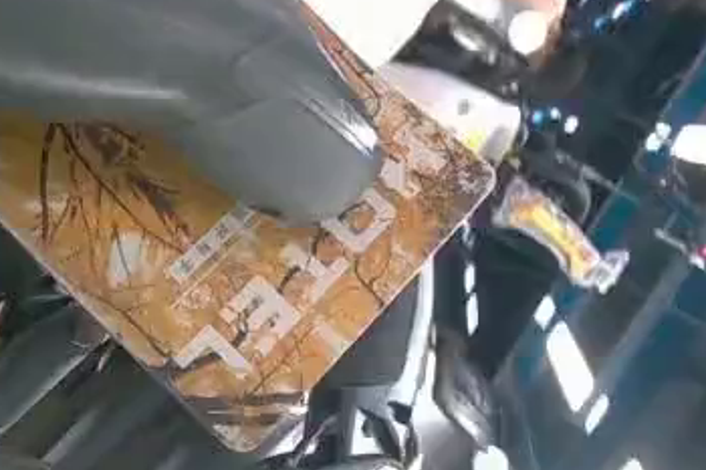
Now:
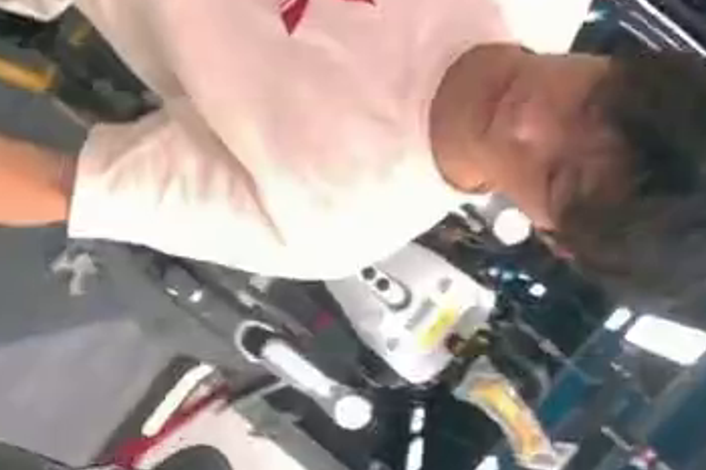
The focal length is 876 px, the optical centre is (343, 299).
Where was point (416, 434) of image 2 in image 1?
[470, 293]
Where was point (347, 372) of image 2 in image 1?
hidden
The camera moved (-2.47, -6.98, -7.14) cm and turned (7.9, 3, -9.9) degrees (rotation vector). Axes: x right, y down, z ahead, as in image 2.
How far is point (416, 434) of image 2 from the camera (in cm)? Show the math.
Match in image 1: (470, 293)
Lens distortion: small
With the camera's turn undone = (470, 293) rotated by (-7.9, -3, 9.9) degrees = (413, 432)
Disparity in x = 413 − 416 = -3 px, too small to triangulate
Estimated depth ≈ 694.5 cm
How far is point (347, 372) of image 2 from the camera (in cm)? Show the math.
Match in image 1: hidden, so can't triangulate
Estimated depth ≈ 208.4 cm
